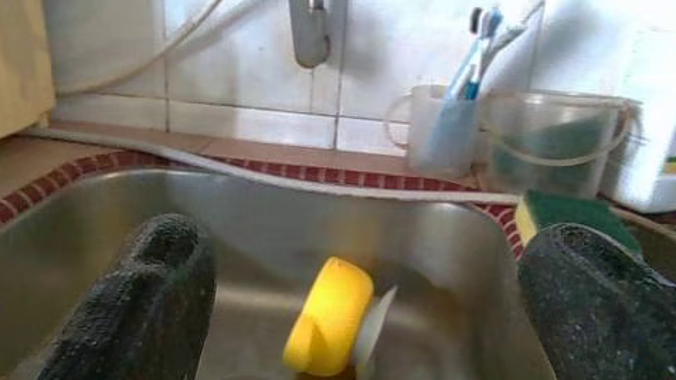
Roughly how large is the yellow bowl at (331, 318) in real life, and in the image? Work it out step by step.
Real size ~ 9.7 cm
Edges: (309, 372), (353, 265)
Size in pixels = sqrt((353 - 309)**2 + (372 - 265)**2) = 116 px
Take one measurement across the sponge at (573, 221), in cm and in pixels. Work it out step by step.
Real size ~ 7.7 cm
Edges: (515, 216), (623, 226)
Size in pixels = sqrt((623 - 515)**2 + (226 - 216)**2) = 108 px
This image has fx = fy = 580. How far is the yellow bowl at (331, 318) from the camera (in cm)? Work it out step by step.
Distance from the camera = focal length * real size / size in pixels = 580 * 9.7 / 116 = 48.5 cm
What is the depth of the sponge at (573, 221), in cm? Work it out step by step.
Distance from the camera = focal length * real size / size in pixels = 580 * 7.7 / 108 = 41.4 cm
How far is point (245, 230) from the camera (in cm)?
57.0
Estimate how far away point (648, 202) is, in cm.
49.7
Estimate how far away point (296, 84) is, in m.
0.60
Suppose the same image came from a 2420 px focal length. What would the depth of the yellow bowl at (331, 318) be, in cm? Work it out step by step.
Distance from the camera = focal length * real size / size in pixels = 2420 * 9.7 / 116 = 202.4 cm
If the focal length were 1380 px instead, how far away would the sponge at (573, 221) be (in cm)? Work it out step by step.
Distance from the camera = focal length * real size / size in pixels = 1380 * 7.7 / 108 = 98.4 cm
